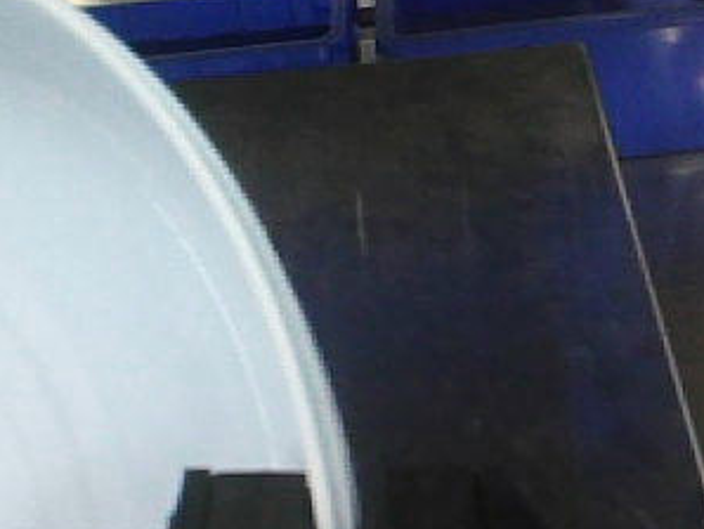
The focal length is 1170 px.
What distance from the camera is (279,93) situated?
57.4 centimetres

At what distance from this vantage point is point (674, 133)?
1.142 m

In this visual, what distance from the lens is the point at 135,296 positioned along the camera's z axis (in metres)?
0.146

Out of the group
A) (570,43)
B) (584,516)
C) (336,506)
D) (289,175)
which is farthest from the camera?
(570,43)

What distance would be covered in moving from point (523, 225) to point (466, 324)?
0.203 feet

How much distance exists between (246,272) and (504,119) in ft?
1.391

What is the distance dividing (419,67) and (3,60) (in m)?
0.439

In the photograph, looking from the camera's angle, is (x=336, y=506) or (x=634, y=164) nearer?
(x=336, y=506)

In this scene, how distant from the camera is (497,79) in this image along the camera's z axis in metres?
0.559

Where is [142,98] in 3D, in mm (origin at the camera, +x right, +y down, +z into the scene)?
(-24, -19, 135)

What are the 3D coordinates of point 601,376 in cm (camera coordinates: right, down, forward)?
(8.7, 3.9, 40.9)

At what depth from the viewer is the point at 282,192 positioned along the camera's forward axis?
514 mm

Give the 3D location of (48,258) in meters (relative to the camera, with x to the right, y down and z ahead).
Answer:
(-0.040, -0.001, 0.153)

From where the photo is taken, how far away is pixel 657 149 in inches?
45.50

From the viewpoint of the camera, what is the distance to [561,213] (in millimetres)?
479

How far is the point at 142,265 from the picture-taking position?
0.145 meters

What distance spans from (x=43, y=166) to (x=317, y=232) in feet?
1.118

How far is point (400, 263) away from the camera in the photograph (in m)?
0.468

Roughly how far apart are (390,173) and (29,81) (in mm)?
373

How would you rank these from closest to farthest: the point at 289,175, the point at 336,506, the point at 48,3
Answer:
the point at 336,506 → the point at 48,3 → the point at 289,175

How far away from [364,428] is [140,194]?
26.8 centimetres

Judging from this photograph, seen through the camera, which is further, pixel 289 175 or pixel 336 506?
pixel 289 175

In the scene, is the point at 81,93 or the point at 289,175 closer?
the point at 81,93
